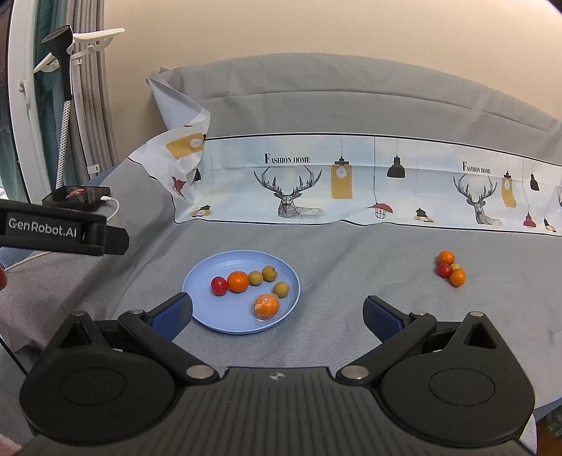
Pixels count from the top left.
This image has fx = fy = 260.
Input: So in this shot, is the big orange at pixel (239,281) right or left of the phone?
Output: Right.
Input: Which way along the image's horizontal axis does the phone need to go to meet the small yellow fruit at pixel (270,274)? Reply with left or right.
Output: Right.
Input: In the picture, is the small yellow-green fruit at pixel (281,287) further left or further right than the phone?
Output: Right.
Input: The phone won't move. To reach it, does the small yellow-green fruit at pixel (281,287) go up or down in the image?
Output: Up.
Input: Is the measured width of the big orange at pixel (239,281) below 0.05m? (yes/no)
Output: Yes.
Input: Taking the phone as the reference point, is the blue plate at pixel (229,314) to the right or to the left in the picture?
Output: Right.
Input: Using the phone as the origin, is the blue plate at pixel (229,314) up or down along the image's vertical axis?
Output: Down.
